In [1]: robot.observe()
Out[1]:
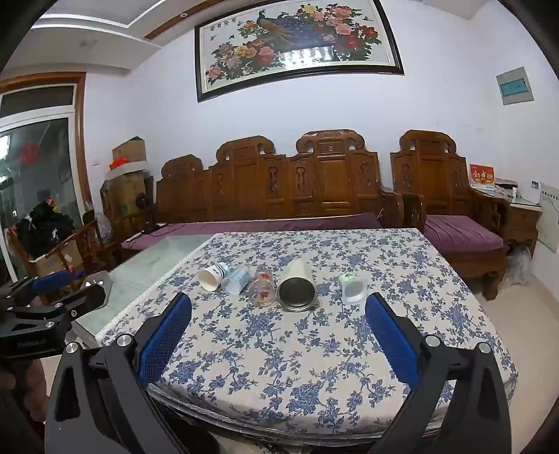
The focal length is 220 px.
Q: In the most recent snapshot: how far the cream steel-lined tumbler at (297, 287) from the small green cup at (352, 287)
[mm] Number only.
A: 129
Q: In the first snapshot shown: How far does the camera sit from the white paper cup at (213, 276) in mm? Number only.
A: 578
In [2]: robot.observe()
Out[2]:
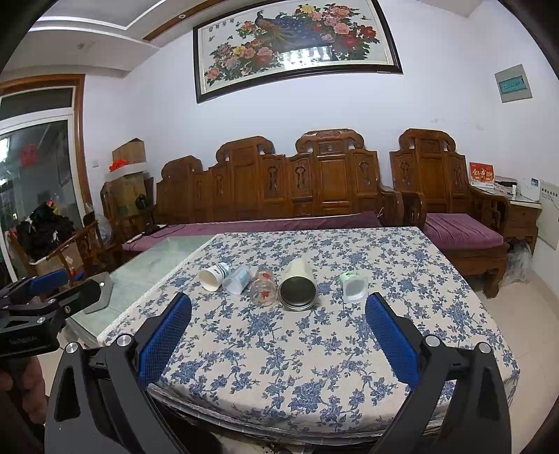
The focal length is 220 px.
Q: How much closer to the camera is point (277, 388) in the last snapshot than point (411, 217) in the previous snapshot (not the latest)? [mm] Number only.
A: 736
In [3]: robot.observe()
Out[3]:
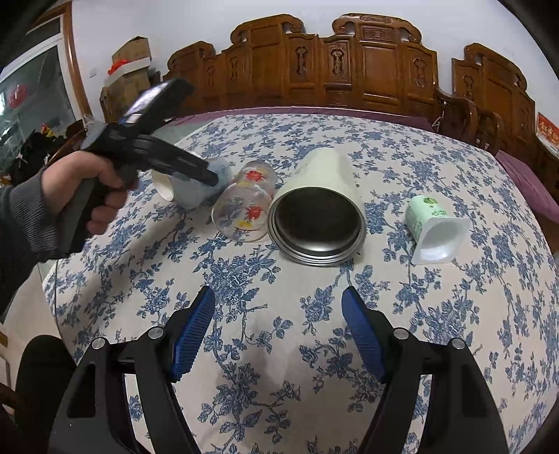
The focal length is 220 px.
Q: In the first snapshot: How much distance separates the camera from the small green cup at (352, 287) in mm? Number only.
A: 468
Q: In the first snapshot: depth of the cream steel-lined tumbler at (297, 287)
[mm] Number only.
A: 494
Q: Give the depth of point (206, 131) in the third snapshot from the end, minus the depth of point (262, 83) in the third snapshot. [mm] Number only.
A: 575
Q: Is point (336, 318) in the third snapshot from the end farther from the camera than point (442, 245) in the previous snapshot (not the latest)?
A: no
